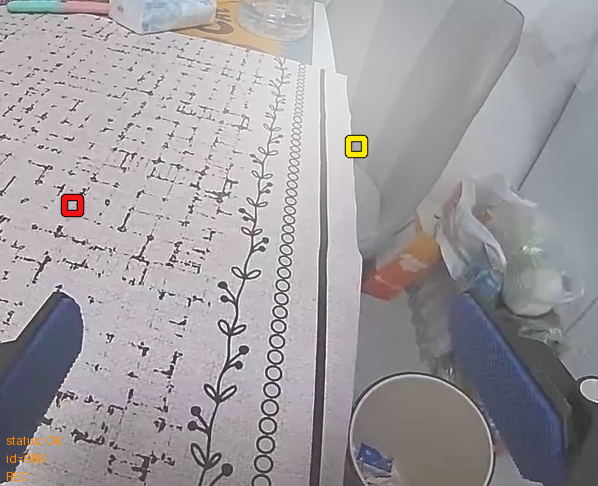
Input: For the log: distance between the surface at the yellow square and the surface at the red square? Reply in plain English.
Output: Around 79.5 centimeters.
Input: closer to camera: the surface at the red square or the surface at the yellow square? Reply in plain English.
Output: The surface at the red square is the nearer one.
